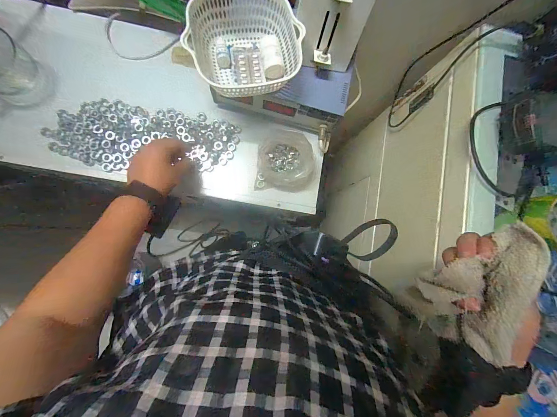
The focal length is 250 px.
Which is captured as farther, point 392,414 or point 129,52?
point 129,52

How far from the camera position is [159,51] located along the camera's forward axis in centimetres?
56.3

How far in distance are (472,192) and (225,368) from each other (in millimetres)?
452

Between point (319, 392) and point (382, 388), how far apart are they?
0.055m

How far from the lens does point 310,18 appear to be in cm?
40.4

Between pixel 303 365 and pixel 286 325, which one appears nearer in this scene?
pixel 303 365

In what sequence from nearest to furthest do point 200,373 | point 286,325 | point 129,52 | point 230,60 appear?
point 200,373 < point 286,325 < point 230,60 < point 129,52

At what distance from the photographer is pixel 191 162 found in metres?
0.506

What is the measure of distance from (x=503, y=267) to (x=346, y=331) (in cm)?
14.1

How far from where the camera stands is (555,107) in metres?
0.431

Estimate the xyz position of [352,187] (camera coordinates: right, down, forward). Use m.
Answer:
(0.272, -0.078, 0.932)

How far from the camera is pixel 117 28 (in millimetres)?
543

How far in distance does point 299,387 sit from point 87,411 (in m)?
0.115

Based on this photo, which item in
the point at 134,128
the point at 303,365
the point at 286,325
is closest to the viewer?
the point at 303,365

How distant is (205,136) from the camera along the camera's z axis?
20.61 inches

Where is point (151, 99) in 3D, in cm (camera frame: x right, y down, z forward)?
(-28.6, -24.5, 57.2)

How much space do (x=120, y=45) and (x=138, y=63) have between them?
46 millimetres

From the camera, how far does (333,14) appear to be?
0.403m

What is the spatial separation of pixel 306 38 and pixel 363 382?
481mm

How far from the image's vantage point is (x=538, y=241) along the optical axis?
0.197 m

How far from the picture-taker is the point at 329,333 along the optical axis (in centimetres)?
22.6

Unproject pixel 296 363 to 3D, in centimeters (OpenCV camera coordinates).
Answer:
(1.2, 10.6, 17.3)

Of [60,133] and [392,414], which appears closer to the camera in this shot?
[392,414]
